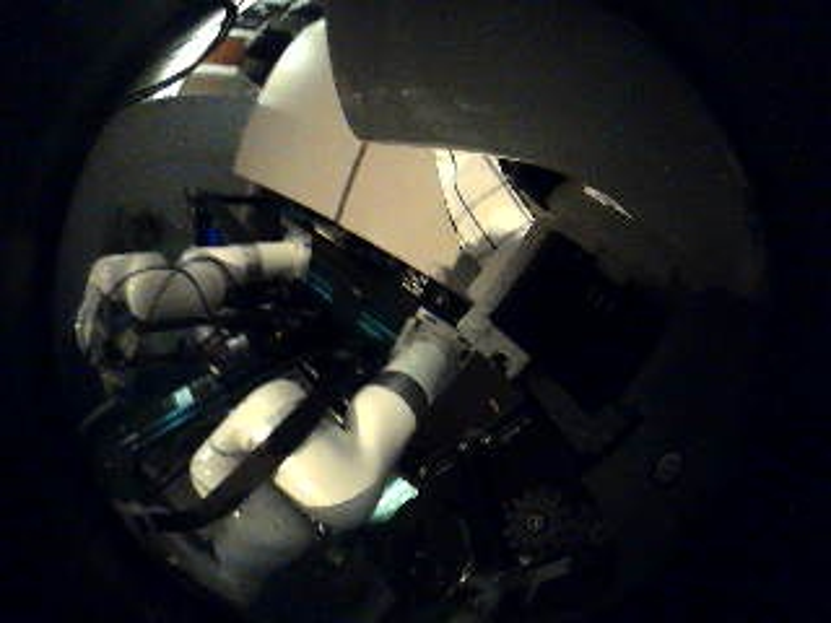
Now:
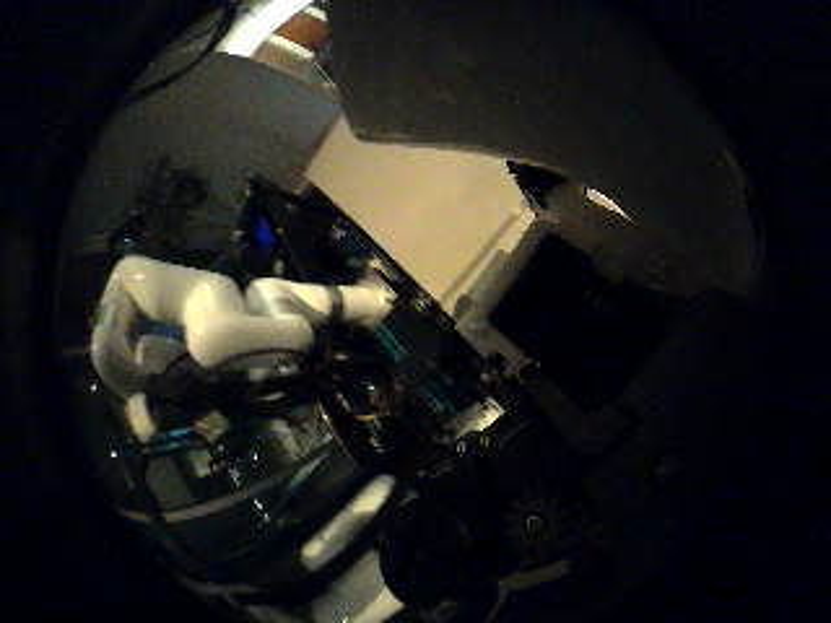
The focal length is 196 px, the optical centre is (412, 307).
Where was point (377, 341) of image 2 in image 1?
[310, 292]
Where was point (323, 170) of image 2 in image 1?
[244, 162]
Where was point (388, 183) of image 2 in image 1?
[286, 146]
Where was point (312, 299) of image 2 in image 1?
[231, 257]
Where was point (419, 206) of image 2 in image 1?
[308, 150]
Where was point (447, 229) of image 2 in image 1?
[330, 156]
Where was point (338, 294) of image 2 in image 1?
[256, 250]
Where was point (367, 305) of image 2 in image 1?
[285, 256]
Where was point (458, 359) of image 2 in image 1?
[377, 278]
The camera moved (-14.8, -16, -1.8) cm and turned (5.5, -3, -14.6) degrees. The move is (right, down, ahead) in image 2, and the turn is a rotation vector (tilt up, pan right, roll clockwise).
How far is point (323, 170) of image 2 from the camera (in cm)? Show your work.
In image 1: (244, 162)
Lens distortion: too large to triangulate
Depth by eye ≈ 62.4 cm
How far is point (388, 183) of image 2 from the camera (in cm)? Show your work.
In image 1: (286, 146)
Lens distortion: too large to triangulate
Depth by eye ≈ 46.7 cm
